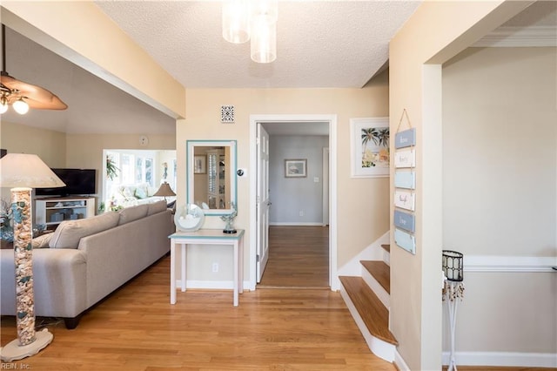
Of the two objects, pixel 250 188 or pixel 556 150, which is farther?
pixel 250 188

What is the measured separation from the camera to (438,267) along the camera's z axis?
1421 millimetres

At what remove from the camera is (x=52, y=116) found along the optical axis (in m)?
4.69

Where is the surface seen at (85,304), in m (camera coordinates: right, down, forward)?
(-1.73, 1.06, 2.17)

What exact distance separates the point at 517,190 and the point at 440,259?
0.89 m

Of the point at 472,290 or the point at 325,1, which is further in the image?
the point at 472,290

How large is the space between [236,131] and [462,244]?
7.78ft

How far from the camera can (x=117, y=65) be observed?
1.63m

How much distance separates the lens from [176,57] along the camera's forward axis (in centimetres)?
207

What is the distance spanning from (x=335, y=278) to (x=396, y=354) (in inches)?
44.1

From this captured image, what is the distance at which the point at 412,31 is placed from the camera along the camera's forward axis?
5.03 ft

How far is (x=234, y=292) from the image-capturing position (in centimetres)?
244

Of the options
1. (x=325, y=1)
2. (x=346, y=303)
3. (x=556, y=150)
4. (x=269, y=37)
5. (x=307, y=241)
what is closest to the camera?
(x=269, y=37)

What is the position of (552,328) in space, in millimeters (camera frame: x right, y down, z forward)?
(1941, 1015, 1715)

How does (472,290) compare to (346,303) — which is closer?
(472,290)

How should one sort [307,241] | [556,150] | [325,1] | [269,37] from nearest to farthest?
[269,37], [325,1], [556,150], [307,241]

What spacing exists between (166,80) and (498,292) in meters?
3.28

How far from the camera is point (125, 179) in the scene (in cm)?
692

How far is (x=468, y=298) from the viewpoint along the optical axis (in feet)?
5.71

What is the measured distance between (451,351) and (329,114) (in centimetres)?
234

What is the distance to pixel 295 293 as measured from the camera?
274cm

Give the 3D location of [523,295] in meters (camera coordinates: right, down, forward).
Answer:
(1.75, 0.79, 1.73)

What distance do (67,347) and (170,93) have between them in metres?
2.31
